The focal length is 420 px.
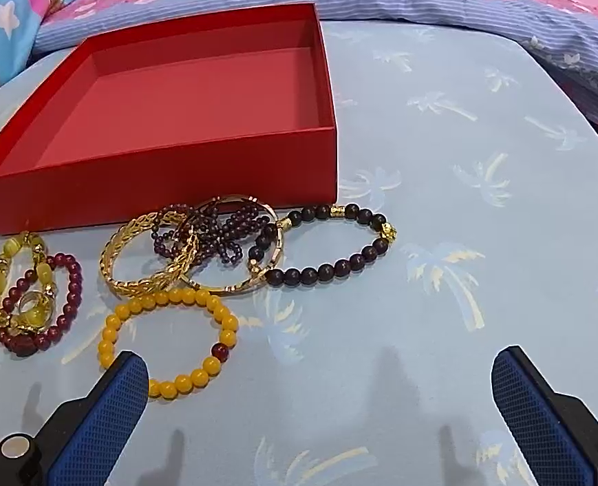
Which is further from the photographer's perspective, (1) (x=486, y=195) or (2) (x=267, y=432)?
(1) (x=486, y=195)

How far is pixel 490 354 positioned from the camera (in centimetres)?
16.9

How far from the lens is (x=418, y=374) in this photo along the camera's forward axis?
167 mm

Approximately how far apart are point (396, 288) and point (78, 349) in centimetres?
16.0

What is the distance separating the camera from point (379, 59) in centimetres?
37.1

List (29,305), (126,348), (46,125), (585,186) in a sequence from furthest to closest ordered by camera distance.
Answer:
(46,125), (585,186), (29,305), (126,348)

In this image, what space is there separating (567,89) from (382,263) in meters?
0.47

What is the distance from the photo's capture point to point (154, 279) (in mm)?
196

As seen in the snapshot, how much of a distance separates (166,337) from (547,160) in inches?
10.37

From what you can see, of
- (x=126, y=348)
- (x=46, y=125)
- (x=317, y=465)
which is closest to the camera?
(x=317, y=465)

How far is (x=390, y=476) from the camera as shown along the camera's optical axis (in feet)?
0.46

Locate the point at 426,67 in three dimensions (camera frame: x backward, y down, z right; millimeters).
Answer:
(-357, -162, 117)

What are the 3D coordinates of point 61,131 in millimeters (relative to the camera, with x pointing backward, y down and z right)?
(-331, -98, -214)

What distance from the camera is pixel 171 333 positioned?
191mm

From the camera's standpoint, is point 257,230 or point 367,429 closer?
point 367,429

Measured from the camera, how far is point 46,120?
0.31 metres

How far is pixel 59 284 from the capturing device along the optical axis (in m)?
0.22

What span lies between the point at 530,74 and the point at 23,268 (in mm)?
459

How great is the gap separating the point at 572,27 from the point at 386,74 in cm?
29.2

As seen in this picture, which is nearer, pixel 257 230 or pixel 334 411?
pixel 334 411

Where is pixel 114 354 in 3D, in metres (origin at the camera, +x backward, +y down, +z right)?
(-0.185, 0.053, -0.088)

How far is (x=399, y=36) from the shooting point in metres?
0.41

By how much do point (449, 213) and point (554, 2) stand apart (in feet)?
1.64
